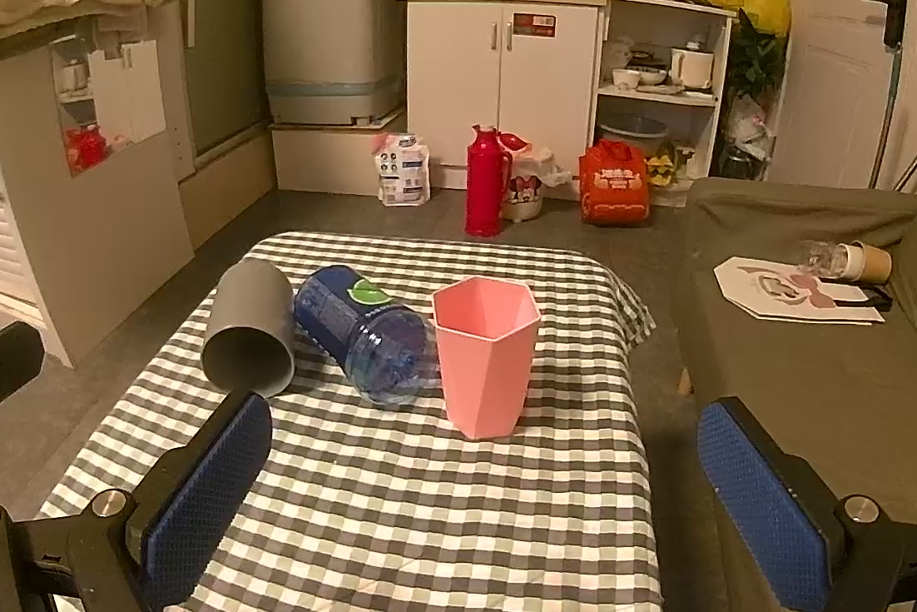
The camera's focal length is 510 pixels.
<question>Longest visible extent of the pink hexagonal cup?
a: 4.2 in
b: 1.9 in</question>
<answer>a</answer>
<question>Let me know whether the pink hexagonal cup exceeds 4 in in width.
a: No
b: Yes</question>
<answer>a</answer>
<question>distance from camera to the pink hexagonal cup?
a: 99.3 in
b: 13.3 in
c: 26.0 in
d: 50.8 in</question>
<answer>b</answer>
